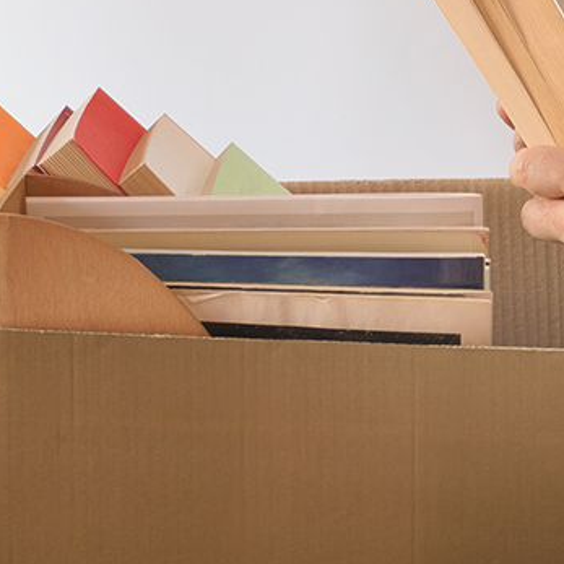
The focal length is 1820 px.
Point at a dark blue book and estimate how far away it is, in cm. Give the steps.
Position in the image: (322, 272)
Edges: (135, 254), (485, 275)
Size in pixels = sqrt((485 - 135)^2 + (275 - 254)^2) = 351 px
Physical size: about 18.6 cm
Depth = focal length * physical size / size in pixels = 1820 * 18.6 / 351 = 96.4 cm
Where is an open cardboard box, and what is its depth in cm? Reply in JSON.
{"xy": [348, 527], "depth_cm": 93.8}
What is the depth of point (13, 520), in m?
0.940
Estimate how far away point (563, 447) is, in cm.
93.3
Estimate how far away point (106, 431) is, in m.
0.937
